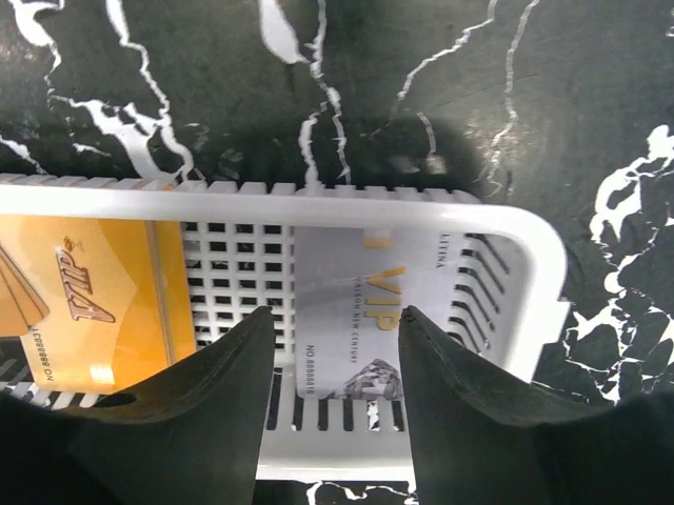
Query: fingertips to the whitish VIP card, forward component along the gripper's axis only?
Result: 1.4 centimetres
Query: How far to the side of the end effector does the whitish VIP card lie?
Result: right by 1.2 centimetres
